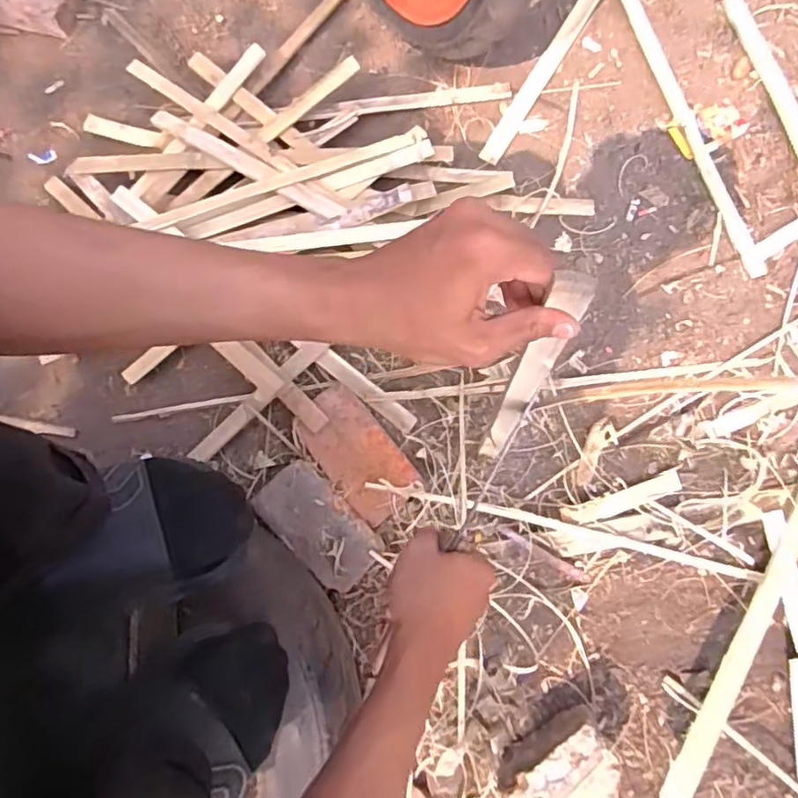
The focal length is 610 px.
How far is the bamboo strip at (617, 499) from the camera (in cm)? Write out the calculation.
Opposite edges: (566, 520), (680, 478)
Actual span ≈ 15.1 cm
Span in the image = √((680 − 566)² + (520 − 478)²) = 121 px
Depth = focal length × actual span ÷ span in the image = 610 × 15.1 ÷ 121 = 76.1 cm
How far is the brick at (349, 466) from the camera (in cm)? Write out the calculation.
Opposite edges: (314, 403), (397, 505)
Actual span ≈ 16.6 cm
Span in the image = √((397 − 314)² + (505 − 403)²) = 132 px
Depth = focal length × actual span ÷ span in the image = 610 × 16.6 ÷ 132 = 76.7 cm
